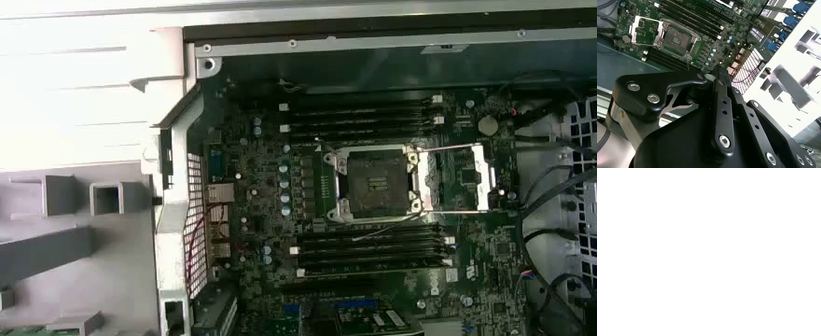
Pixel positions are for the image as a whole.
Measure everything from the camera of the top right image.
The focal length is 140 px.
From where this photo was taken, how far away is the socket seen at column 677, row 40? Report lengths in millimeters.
337 millimeters
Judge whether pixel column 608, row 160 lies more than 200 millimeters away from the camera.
yes
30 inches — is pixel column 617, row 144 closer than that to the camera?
yes
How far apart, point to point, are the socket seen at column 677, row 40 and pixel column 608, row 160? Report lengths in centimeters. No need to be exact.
36 centimeters
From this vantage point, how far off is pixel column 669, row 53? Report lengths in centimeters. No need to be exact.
36 centimeters
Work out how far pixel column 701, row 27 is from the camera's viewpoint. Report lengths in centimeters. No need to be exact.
32 centimeters
